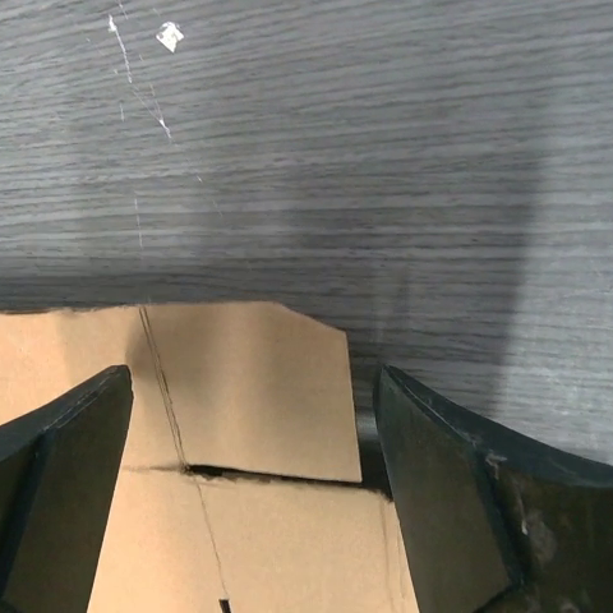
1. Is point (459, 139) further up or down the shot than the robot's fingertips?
Up
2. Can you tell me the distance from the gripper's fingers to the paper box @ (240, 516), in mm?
Around 61 millimeters
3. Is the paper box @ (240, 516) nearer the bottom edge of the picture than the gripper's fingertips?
Yes
